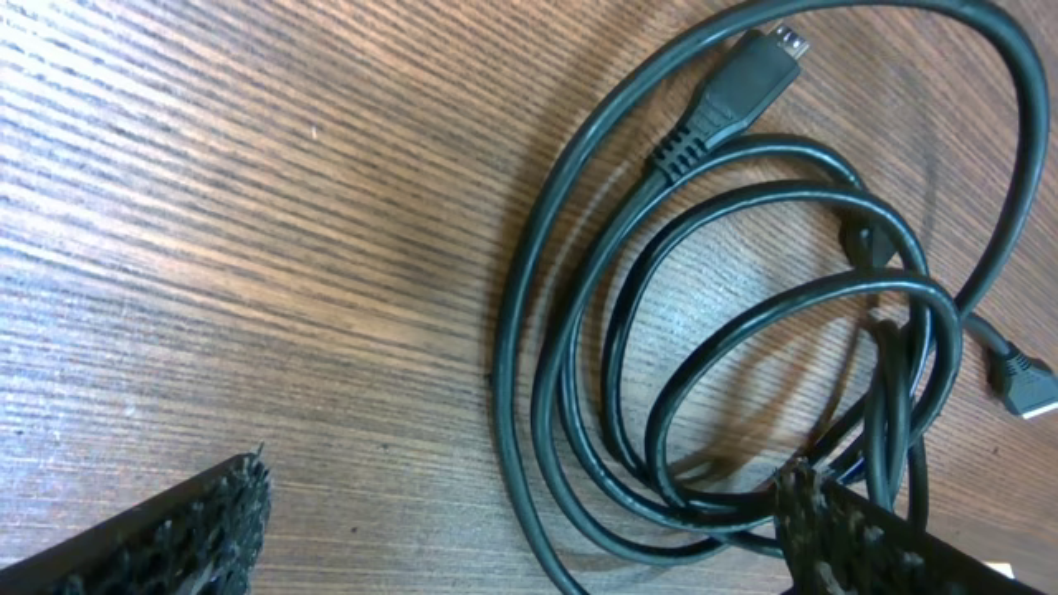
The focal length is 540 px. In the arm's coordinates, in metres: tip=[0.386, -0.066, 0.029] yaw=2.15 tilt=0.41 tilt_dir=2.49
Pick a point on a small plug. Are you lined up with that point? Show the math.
Small plug: pixel (1022, 380)
Going straight down, the gripper lands at: (462, 384)
Offset right in the picture ≈ 0.243 m
Offset up in the picture ≈ -0.041 m
Picture right, in the arm's axes = (cos(yaw), sin(yaw)) = (cos(2.15), sin(2.15)) = (-0.547, 0.837)
Picture up, in the arm's axes = (-sin(yaw), cos(yaw)) = (-0.837, -0.547)
Move = offset right * picture right + offset up * picture up = 0.243 * (-0.547, 0.837) + (-0.041) * (-0.837, -0.547) = (-0.099, 0.226) m
Target = tip + move = (0.386, -0.066) + (-0.099, 0.226) = (0.287, 0.160) m
Length of the move = sqrt((-0.099)^2 + 0.226^2) = 0.247 m
Lined up (within 0.02 m)? 0.247 >= 0.02, so no
